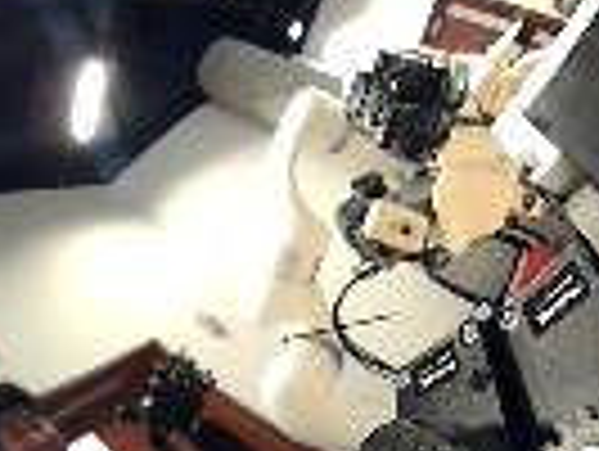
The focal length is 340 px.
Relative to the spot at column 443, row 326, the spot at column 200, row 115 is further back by four feet.
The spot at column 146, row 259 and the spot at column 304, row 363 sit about seven feet from each other.
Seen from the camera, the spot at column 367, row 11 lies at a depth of twelve feet.
